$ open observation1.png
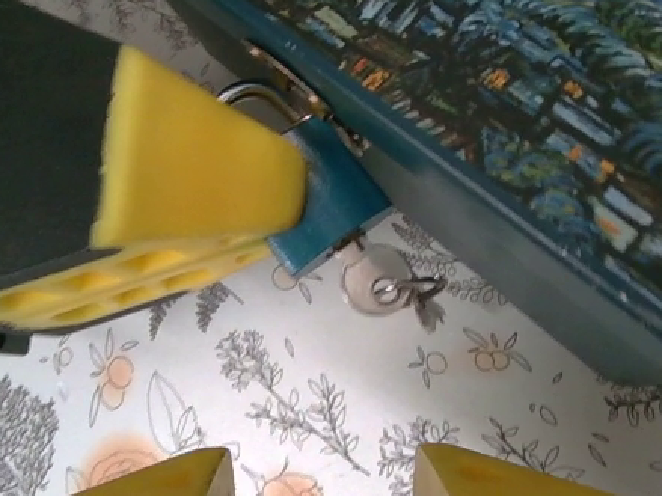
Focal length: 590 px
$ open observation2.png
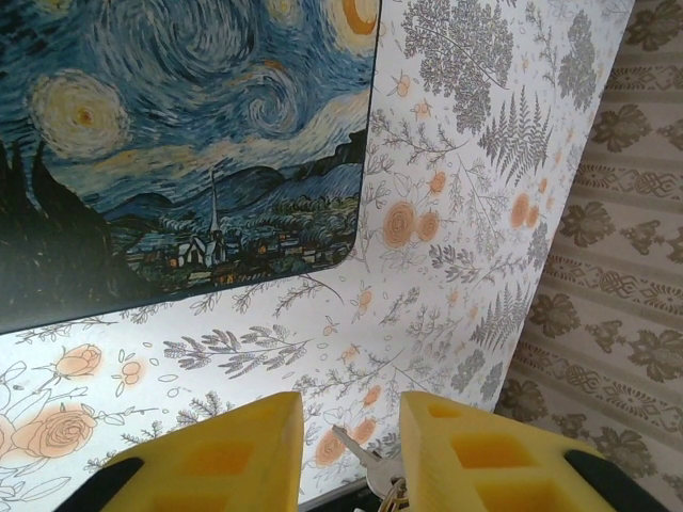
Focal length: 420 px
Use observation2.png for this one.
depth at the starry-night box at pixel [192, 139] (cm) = 14
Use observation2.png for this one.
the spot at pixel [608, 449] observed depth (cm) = 55
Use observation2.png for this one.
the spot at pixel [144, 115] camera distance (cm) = 12
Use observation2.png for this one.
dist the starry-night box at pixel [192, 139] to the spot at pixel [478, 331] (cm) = 44
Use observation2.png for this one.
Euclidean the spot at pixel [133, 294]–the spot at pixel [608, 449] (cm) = 64
